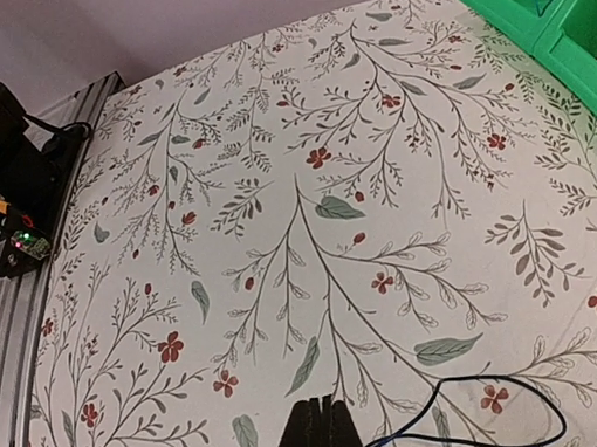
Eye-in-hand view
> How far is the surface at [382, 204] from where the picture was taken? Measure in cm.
24.4 cm
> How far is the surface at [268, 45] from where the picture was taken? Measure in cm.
40.5 cm
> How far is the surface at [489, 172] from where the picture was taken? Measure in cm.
23.2 cm
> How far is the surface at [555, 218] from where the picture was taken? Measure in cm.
20.0 cm
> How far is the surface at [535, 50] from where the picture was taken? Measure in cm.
23.9 cm
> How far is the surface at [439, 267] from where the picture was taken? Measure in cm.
20.9 cm
